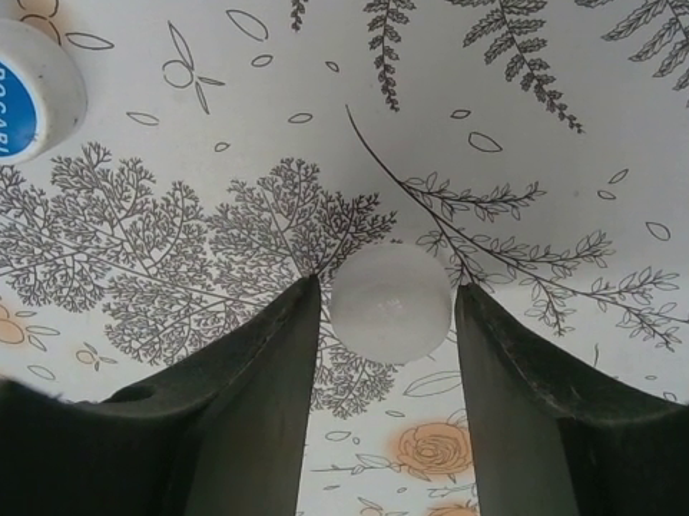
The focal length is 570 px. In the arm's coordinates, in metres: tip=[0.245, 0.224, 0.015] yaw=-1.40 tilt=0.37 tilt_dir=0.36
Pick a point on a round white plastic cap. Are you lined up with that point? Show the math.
Round white plastic cap: pixel (391, 307)
Spot straight below the gripper: (385, 290)
Offset right in the picture: about 0.002 m
Offset up in the picture: about 0.003 m
Picture right, in the arm's axes = (cos(yaw), sin(yaw)) = (cos(-1.40), sin(-1.40)) = (0.170, -0.985)
Picture up, in the arm's axes = (-sin(yaw), cos(yaw)) = (0.985, 0.170)
Move = offset right * picture right + offset up * picture up = 0.002 * (0.170, -0.985) + 0.003 * (0.985, 0.170) = (0.003, -0.001) m
New position = tip + move = (0.245, 0.224) + (0.003, -0.001) = (0.248, 0.223) m
Distance to move = sqrt(0.003^2 + (-0.001)^2) = 0.003 m
Lined up (within 0.02 m)? 0.003 < 0.02, so yes
